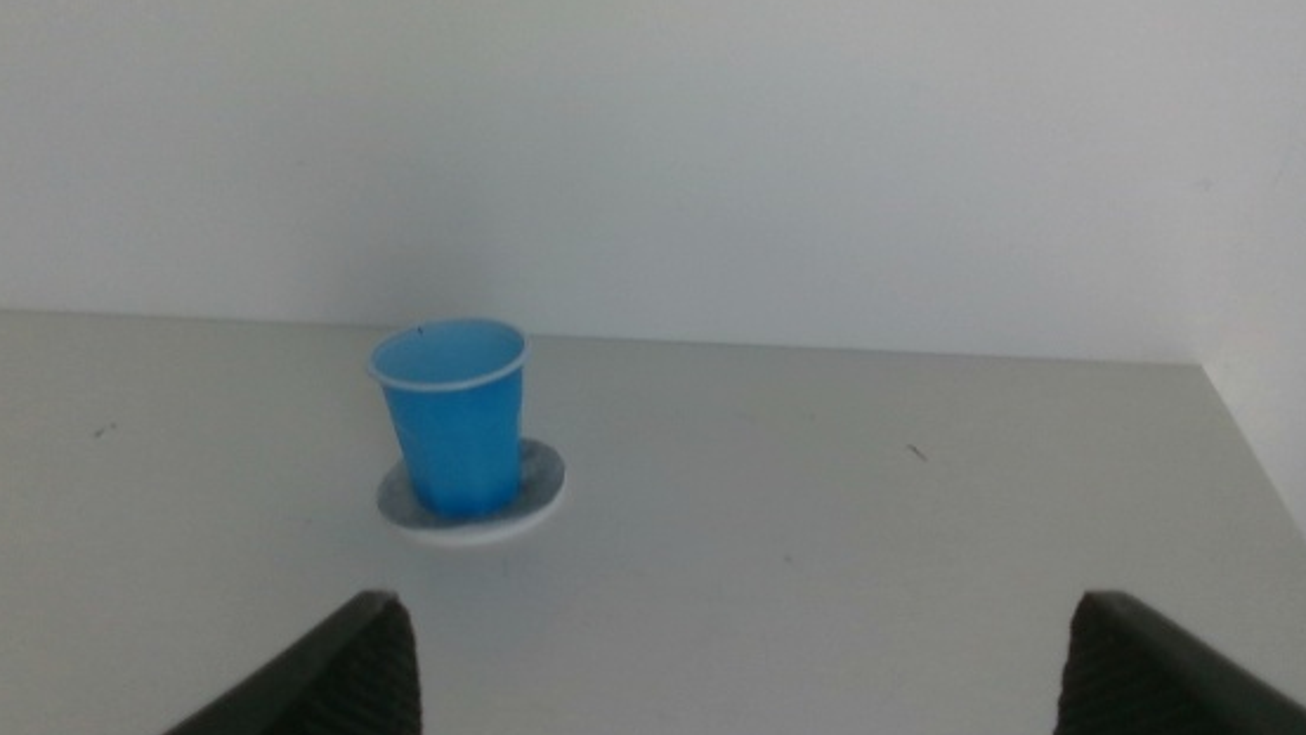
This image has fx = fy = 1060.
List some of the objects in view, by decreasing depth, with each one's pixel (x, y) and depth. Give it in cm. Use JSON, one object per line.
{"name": "round silver coaster", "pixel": [542, 488], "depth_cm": 51.2}
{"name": "blue plastic cup", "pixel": [452, 388], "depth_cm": 45.1}

